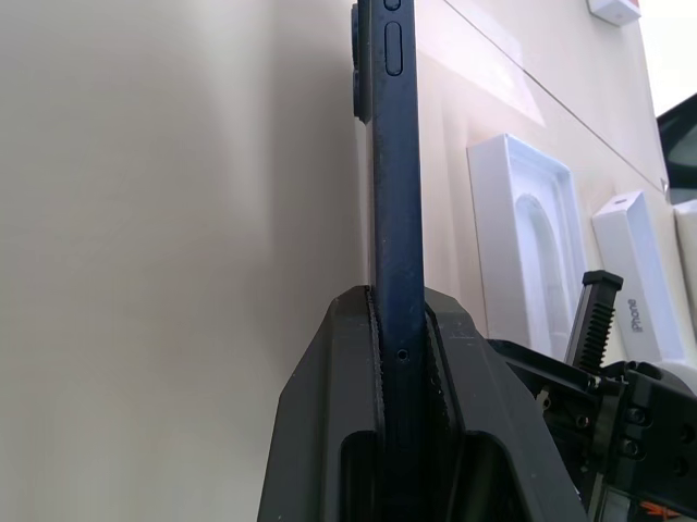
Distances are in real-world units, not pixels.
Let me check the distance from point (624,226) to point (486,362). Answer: Around 31.4 cm.
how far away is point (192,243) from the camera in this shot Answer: It's about 11.1 cm away.
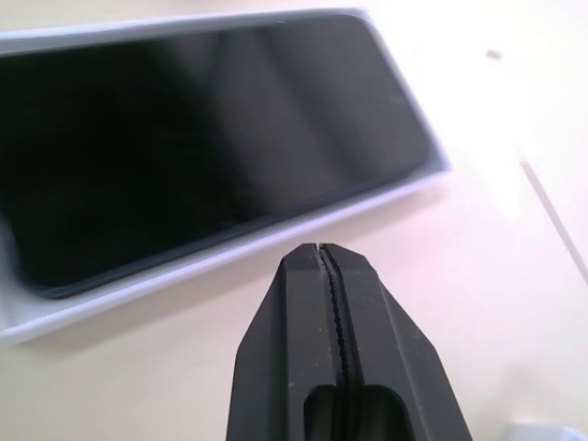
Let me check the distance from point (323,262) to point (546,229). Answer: Around 16.6 cm.
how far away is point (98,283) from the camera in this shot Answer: It's about 10.8 cm away.
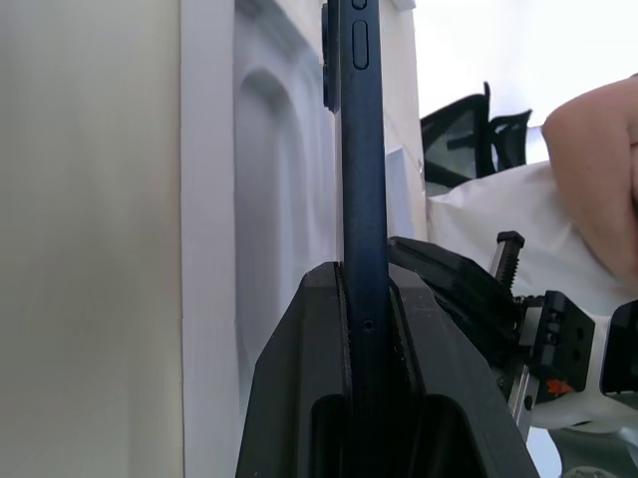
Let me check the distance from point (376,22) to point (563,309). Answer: Around 15.2 cm.
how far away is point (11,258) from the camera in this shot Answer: It's about 8.3 cm away.
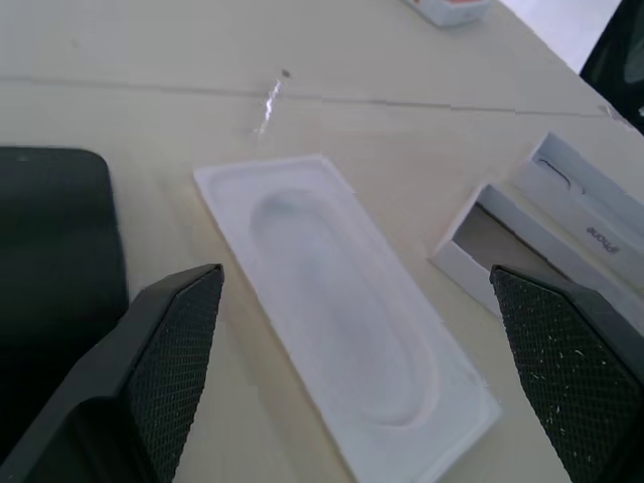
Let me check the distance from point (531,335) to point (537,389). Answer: Around 1.1 cm.
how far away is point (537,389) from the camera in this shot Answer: It's about 8.0 cm away.
